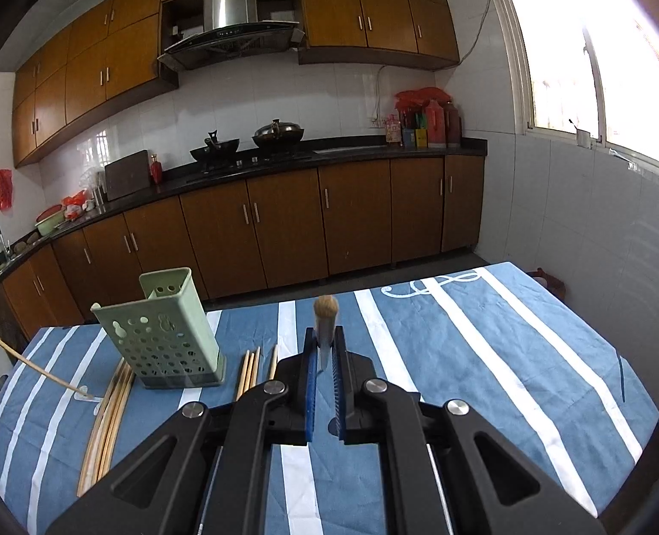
between the green utensil holder at (165,329) and pixel (181,210) which is further from camera -> Pixel (181,210).
Need the camera-distance difference: pixel (241,57) minus pixel (533,132). A rough figure will do. Write numbers in words. -> Twenty-nine centimetres.
Can you tell me which is farther away, pixel (366,374) or pixel (324,181)? -> Pixel (324,181).
Tell me the distance between pixel (533,132) and the green utensil holder at (165,329). A rough figure will do. Write numbers in words. -> One hundred eighty-six centimetres.
Give me the range from the camera to pixel (350,227). A rough figure will do. Write numbers in words. -> One hundred fifty-two centimetres.
What's the straight distance from pixel (181,210) over to pixel (246,273)? A rough figure will do. Write numbers in words. -> Fifty-three centimetres.
Find the depth of pixel (246,273). A rough figure will do. Write numbers in words. -> One hundred fifty-one centimetres.
